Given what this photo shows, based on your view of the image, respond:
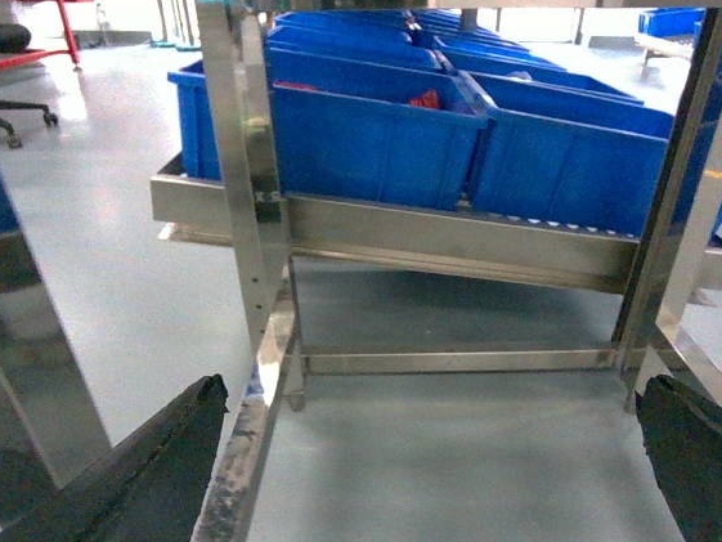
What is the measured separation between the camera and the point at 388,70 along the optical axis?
1.064 m

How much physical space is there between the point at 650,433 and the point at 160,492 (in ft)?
0.283

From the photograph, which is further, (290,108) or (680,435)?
(290,108)

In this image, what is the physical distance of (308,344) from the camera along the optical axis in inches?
40.98

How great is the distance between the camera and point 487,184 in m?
0.844

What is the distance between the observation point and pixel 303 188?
85.0 cm

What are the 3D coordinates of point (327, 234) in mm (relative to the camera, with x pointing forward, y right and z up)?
(835, -53, 58)

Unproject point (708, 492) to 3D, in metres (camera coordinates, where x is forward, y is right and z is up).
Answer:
(0.078, 0.055, -0.035)

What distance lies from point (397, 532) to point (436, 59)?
1097 millimetres

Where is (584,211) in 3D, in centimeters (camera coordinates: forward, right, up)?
(87.8, 39.0, 10.3)

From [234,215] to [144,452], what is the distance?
0.699 m

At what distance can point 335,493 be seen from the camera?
74.8 cm

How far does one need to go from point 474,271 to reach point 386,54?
2.675 ft

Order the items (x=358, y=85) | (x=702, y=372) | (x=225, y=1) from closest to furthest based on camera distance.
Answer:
(x=225, y=1) < (x=702, y=372) < (x=358, y=85)

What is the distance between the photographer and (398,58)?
4.657 ft

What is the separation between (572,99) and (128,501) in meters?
1.212

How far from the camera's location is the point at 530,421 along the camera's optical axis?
0.859 m

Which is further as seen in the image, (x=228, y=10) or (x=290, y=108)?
(x=290, y=108)

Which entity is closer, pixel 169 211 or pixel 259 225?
pixel 259 225

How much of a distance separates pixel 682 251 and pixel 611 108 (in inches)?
20.75

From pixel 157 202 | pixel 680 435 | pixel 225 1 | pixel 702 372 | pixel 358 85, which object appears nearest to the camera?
pixel 680 435

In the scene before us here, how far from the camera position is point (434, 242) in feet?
2.765

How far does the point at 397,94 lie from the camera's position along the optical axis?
3.552ft
